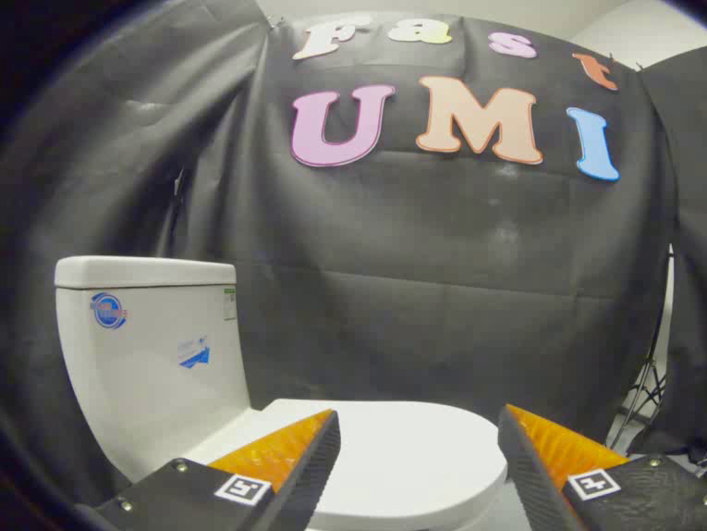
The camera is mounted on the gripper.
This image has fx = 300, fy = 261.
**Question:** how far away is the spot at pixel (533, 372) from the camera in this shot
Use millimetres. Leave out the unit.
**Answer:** 675

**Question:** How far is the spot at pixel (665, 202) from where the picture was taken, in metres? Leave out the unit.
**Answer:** 0.587

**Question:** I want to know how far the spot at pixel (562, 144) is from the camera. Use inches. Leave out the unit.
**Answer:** 28.3

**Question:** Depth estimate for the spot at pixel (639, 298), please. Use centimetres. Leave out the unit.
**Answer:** 63.8

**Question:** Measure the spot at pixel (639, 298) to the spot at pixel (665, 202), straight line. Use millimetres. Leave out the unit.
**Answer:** 415

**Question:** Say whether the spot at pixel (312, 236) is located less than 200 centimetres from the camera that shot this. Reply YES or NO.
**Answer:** YES.

